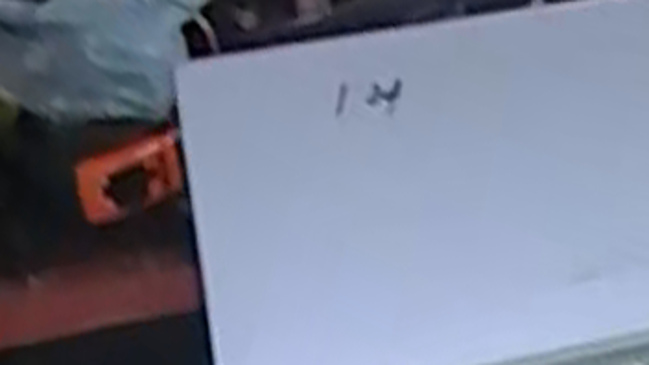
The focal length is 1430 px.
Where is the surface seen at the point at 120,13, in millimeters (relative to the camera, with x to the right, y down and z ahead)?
(-116, -96, 816)

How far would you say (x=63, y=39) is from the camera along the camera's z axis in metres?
0.804

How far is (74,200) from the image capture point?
76.1 cm

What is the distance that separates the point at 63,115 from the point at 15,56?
5.4 cm

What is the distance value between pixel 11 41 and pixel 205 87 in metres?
0.114

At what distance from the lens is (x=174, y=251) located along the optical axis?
2.398ft

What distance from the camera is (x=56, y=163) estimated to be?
77.0 centimetres

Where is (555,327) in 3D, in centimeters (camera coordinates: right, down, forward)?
(13.3, 8.3, 82.2)

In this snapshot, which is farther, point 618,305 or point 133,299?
point 618,305

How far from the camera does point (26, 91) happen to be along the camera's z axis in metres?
0.800

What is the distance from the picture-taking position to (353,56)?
2.261ft

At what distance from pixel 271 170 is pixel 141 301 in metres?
0.138

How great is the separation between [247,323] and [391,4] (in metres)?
0.226

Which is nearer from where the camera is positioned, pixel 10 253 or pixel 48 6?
pixel 10 253

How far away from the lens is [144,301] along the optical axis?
70.4cm

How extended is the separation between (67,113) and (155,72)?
0.175 ft

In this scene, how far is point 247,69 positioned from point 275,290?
0.196 m

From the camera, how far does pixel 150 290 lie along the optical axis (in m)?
0.714

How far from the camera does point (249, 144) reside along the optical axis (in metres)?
0.806

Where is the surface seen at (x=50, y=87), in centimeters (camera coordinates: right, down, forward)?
(-15.2, -5.3, 79.7)
